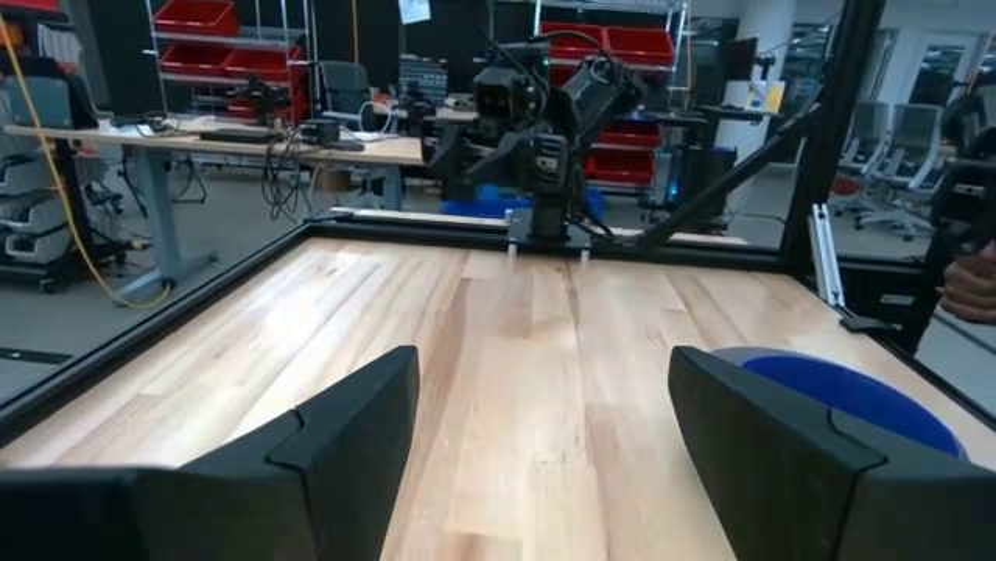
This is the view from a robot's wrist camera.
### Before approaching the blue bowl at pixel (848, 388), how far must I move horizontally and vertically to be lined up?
Right: 23.4 cm; down: 13.3 cm

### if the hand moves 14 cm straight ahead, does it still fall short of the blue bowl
Yes

